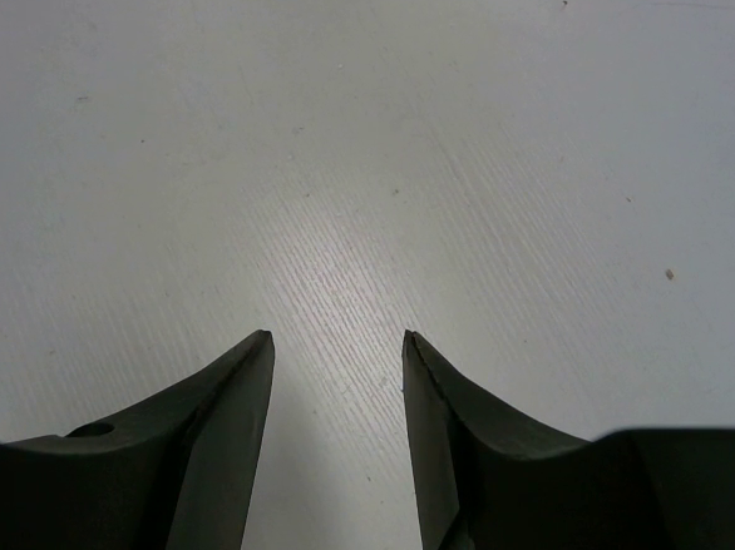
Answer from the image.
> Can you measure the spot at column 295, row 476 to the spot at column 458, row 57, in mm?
About 281 millimetres
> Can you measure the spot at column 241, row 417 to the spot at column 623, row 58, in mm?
About 378 millimetres
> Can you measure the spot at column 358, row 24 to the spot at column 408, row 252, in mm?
About 158 millimetres
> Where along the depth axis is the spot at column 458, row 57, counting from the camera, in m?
About 0.332 metres
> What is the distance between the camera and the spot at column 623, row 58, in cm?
About 35.8 centimetres
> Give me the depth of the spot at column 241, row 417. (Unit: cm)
About 10.8 centimetres
